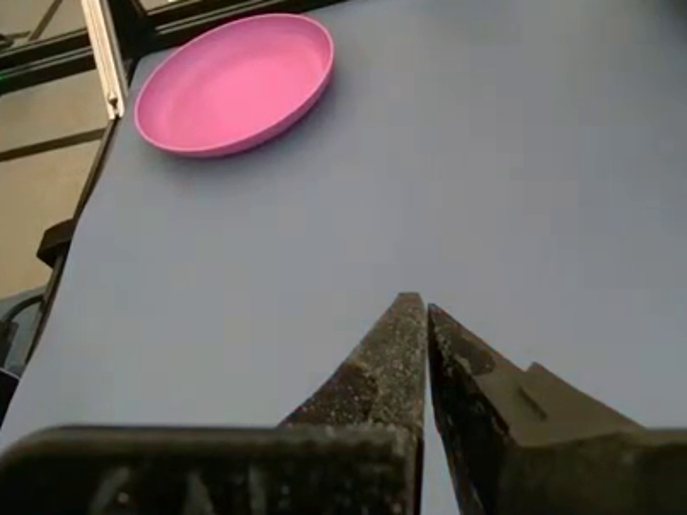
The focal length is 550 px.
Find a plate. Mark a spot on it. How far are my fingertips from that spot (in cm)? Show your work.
Where the fingertips would meet: pixel (416, 313), depth: about 10.9 cm
Plate: pixel (236, 86), depth: about 52.9 cm
Ahead = object depth - fingertip depth = 52.9 - 10.9 = 42.0 cm
Right of the fingertips: about -13.2 cm
Down from the fingertips: about -14.7 cm
Distance = sqrt(ahead^2 + right^2 + down^2) = sqrt(42.0^2 + (-13.2)^2 + (-14.7)^2) = 46.4 cm
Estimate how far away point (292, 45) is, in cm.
53.3
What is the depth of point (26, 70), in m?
0.649
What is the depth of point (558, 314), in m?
0.312
